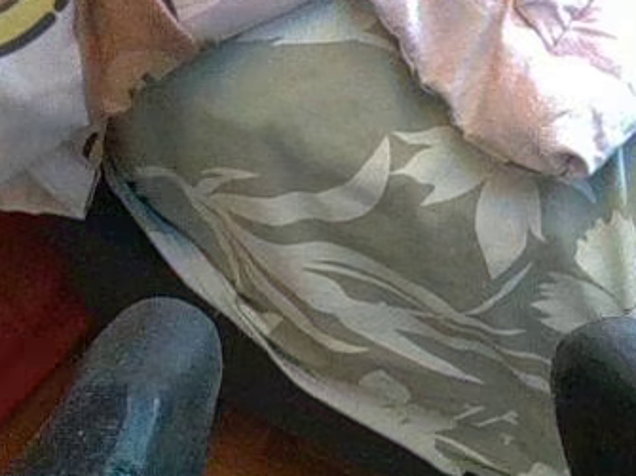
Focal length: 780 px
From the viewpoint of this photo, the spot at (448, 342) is 38.9 cm away.
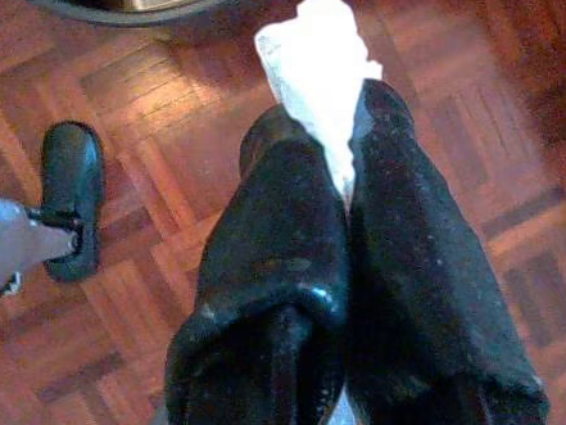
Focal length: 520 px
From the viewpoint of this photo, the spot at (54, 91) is 64.7 cm away.
